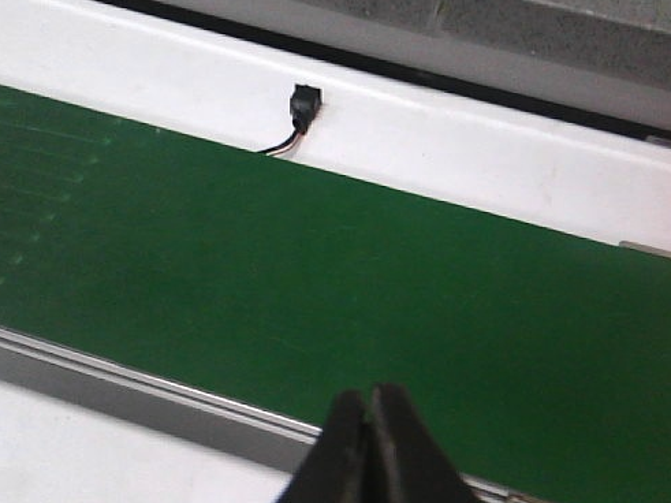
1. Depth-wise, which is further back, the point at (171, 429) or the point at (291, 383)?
point at (171, 429)
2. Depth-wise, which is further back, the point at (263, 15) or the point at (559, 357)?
point at (263, 15)
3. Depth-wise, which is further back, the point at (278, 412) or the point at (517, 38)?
point at (517, 38)
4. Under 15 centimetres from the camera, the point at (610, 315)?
No.
